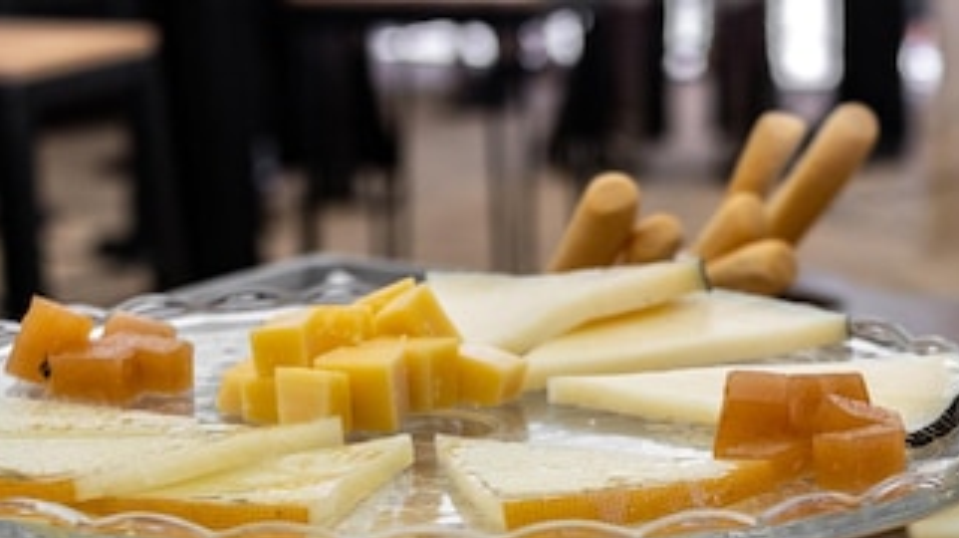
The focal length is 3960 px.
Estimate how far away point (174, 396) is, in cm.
102.5
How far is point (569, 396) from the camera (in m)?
1.025
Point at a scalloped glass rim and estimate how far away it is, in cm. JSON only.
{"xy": [410, 536], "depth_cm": 90.6}
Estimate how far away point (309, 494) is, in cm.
92.1
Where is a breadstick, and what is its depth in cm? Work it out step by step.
Location: (823, 171)
Opposite edges: (772, 237), (867, 109)
Size in the image = sqrt((867 - 772)**2 + (237 - 109)**2) = 159 px
Physical size ~ 5.2 cm
Depth = focal length * physical size / size in the image = 3960 * 5.2 / 159 = 129.5 cm
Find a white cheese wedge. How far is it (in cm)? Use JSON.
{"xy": [706, 387], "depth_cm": 101.5}
